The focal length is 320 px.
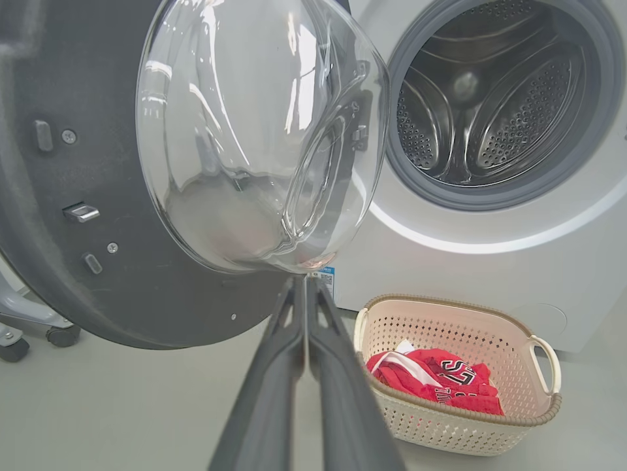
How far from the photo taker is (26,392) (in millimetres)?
546

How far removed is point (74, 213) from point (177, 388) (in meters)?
0.488

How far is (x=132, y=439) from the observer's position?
0.488 metres

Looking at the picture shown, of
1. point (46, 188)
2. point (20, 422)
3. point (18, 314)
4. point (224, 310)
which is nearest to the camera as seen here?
point (46, 188)

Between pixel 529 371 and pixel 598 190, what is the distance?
0.946 feet

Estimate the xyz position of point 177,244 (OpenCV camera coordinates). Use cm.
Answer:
(-11.0, 0.8, 25.9)

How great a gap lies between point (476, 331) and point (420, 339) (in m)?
0.097

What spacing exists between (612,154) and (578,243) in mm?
139

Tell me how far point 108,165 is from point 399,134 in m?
0.449

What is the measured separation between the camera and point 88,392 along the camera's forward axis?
1.811ft

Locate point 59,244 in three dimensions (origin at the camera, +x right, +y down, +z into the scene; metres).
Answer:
(-0.151, 0.006, 0.183)

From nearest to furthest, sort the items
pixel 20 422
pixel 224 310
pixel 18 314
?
pixel 224 310 < pixel 20 422 < pixel 18 314

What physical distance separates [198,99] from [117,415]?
0.555 metres

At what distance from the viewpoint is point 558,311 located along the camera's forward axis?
1.915ft

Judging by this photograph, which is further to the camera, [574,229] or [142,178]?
[574,229]

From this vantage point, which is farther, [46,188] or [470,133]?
[470,133]

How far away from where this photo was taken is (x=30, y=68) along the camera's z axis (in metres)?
0.148

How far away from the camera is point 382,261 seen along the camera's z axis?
0.635 metres

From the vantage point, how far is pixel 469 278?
1.964ft

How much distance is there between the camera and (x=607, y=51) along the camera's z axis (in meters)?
0.396

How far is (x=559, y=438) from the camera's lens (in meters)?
0.508

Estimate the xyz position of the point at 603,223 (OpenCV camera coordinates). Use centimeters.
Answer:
(43.1, -1.8, 48.8)

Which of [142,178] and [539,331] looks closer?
[142,178]
